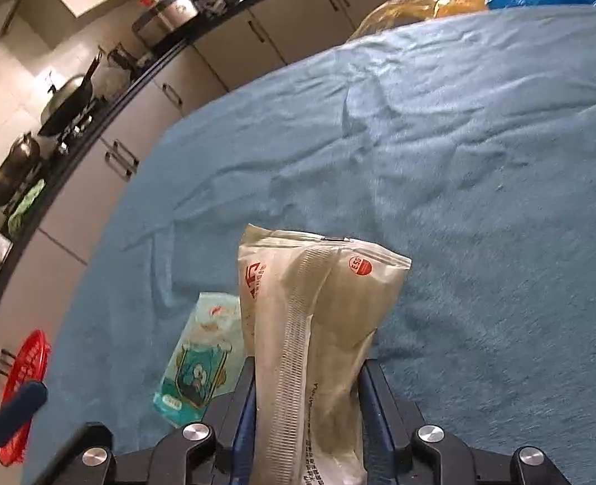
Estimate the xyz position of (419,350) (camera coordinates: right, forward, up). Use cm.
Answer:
(4.9, 12.6, -4.3)

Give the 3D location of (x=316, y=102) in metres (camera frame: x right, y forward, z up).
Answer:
(0.016, 0.304, 0.133)

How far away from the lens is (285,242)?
0.118 metres

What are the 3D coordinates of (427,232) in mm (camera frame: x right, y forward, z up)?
(63, 159, 6)

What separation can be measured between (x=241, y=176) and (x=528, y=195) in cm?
21.8

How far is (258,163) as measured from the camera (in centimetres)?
28.2

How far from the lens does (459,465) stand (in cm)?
5.6

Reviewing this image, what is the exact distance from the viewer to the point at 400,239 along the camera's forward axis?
164 millimetres

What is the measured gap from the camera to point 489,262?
0.133 metres

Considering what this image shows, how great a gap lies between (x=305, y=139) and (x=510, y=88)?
0.543ft

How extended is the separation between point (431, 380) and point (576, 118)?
0.183 metres

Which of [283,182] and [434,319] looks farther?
[283,182]

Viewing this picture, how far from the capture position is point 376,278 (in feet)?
0.354

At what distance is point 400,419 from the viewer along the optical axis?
7.5cm

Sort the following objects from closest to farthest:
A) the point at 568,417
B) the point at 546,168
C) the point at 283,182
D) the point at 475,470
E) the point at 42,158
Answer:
the point at 475,470 < the point at 568,417 < the point at 546,168 < the point at 283,182 < the point at 42,158

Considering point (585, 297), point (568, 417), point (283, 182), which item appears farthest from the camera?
point (283, 182)

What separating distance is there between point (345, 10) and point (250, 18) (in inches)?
16.61

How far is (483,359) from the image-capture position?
0.110 meters

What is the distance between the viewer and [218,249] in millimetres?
237

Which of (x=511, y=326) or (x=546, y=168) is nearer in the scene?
(x=511, y=326)

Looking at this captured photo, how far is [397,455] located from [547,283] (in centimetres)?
10.0

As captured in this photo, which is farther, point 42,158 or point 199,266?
point 42,158

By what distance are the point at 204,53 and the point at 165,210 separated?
4.873 ft
